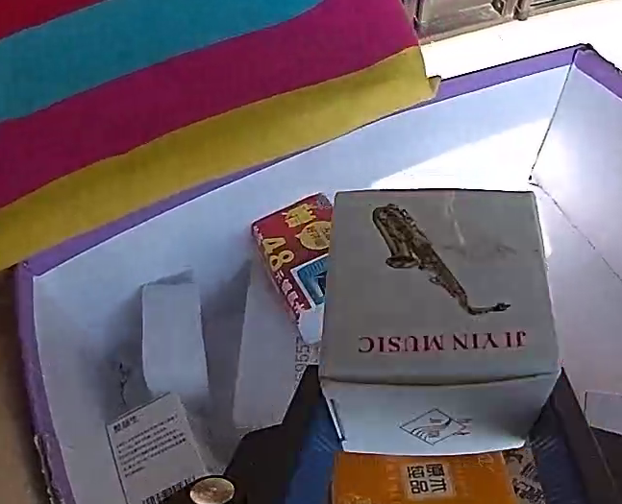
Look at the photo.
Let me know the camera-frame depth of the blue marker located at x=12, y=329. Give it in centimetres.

no blue marker in view

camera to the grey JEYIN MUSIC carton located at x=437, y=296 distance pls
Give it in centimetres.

9.9

